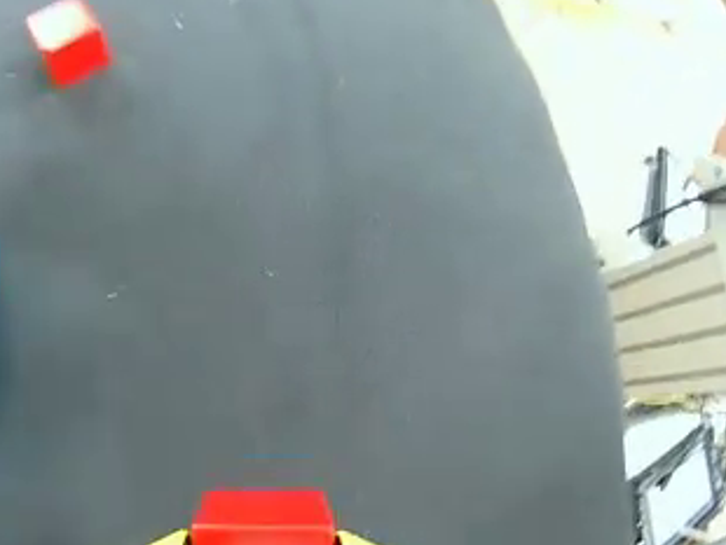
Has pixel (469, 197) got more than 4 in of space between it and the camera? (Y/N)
Y
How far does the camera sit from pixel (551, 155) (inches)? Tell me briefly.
The camera sees pixel (551, 155) at a depth of 10.1 in.
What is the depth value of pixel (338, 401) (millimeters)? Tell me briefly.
Looking through the camera, pixel (338, 401) is about 195 mm away.
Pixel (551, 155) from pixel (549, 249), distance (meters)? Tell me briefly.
distance from pixel (551, 155) to pixel (549, 249) is roughly 0.057 m
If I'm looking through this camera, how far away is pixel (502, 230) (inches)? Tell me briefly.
Pixel (502, 230) is at a depth of 9.3 in.
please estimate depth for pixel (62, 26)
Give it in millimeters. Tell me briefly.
The depth of pixel (62, 26) is 182 mm.
